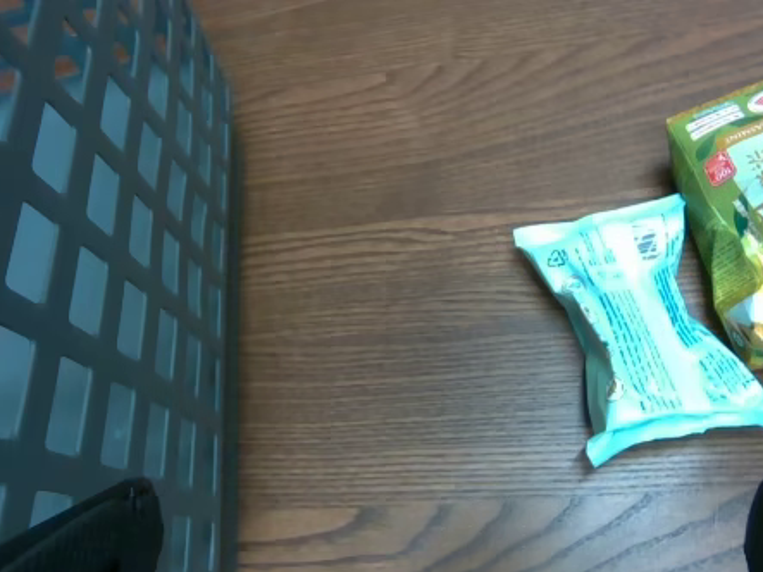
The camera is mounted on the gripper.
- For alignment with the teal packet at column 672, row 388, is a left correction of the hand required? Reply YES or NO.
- NO
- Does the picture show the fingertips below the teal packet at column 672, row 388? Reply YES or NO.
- YES.
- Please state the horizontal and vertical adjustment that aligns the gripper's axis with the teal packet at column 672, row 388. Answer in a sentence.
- The in-plane displacement from the gripper axis to the teal packet at column 672, row 388 amounts to 9.8 cm right and 6.2 cm down.
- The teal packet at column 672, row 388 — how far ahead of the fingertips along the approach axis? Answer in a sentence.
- Along where the gripper points, the separation between its tips and the teal packet at column 672, row 388 is 12.8 cm.
